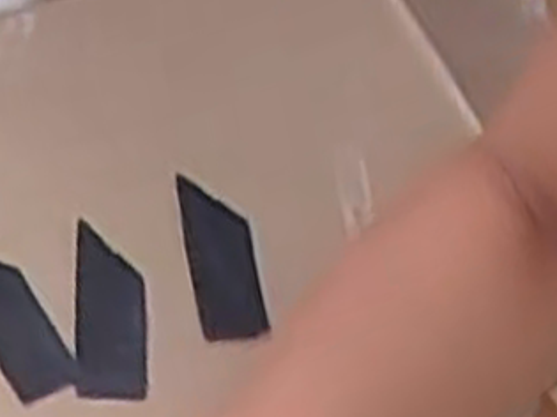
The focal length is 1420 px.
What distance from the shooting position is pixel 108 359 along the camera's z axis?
450 mm

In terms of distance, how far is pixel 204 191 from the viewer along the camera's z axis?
49.3 centimetres

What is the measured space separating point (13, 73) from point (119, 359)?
12.5 centimetres

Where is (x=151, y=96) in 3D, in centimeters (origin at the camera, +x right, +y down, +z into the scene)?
(-4.6, -4.0, 51.3)

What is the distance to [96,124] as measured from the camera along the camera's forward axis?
50.1 centimetres

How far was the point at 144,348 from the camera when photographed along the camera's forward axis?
0.454 meters

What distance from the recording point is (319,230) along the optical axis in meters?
0.494

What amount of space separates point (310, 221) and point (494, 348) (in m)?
0.126

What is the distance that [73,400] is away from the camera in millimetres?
440

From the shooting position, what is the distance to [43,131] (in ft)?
1.631

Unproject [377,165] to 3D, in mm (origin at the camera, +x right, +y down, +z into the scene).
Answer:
(34, -15, 509)

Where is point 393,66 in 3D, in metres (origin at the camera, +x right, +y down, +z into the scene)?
(0.041, -0.052, 0.532)

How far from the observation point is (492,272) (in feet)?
1.251

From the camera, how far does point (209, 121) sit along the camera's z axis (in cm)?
50.9
